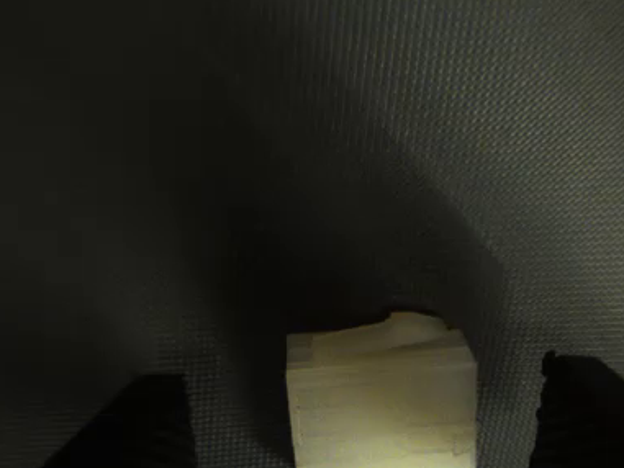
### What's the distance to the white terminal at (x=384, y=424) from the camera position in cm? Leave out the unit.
12.7

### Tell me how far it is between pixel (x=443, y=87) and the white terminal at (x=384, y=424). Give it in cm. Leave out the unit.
4.6

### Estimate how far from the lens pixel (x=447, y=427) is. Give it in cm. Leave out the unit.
12.7

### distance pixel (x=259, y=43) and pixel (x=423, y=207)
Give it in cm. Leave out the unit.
3.2

